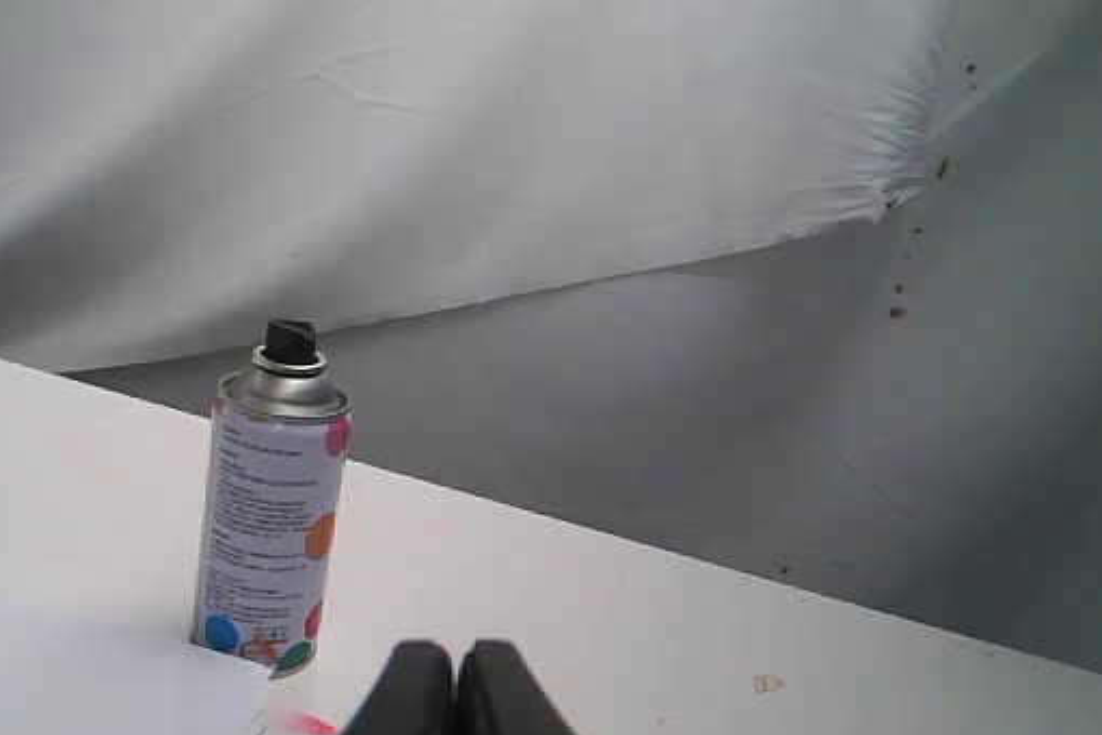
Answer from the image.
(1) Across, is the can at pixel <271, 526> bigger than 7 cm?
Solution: no
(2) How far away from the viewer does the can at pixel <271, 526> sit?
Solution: 46 cm
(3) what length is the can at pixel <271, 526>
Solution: 16 cm
